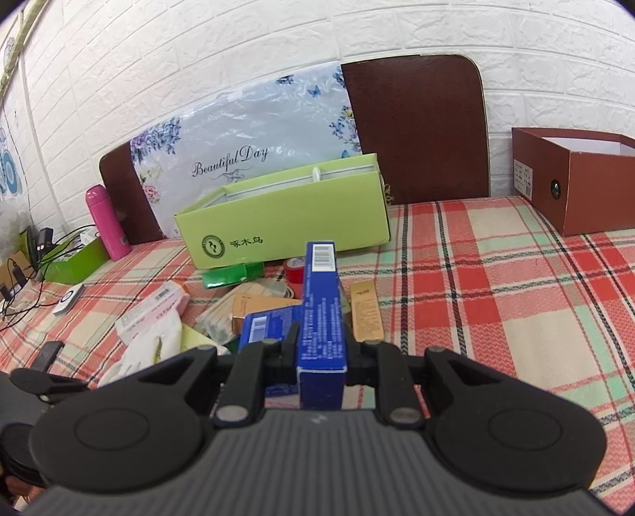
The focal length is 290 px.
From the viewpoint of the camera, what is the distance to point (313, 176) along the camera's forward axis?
0.457 metres

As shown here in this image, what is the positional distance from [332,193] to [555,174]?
0.288m

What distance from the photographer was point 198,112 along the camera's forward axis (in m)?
0.467

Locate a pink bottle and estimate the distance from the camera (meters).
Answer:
[104,222], 0.588 meters

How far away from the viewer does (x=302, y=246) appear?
1.201ft

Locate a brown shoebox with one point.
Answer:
(575, 178)

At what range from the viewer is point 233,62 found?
0.429 meters

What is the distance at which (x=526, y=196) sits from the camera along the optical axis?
37.1 centimetres

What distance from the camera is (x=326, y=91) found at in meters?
0.410

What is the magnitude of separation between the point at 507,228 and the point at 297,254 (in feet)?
0.913

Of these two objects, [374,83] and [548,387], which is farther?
[374,83]

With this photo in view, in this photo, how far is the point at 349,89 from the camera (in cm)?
40.3

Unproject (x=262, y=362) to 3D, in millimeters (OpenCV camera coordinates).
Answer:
(-16, 32, 84)

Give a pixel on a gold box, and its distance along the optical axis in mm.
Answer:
(367, 305), 252 mm

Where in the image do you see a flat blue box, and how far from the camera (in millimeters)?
(320, 302), 127 millimeters

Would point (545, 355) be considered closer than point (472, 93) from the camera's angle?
Yes

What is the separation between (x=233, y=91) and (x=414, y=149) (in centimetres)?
32.9

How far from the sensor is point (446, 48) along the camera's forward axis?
34.6 centimetres

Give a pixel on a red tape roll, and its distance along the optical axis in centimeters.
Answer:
(296, 269), 35.1 centimeters

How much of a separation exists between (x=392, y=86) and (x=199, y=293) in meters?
0.416

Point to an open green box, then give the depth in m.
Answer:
[286,222], 0.352 m

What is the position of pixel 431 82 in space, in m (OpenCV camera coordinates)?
(0.171, -0.264, 0.367)

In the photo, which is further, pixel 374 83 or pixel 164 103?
pixel 164 103
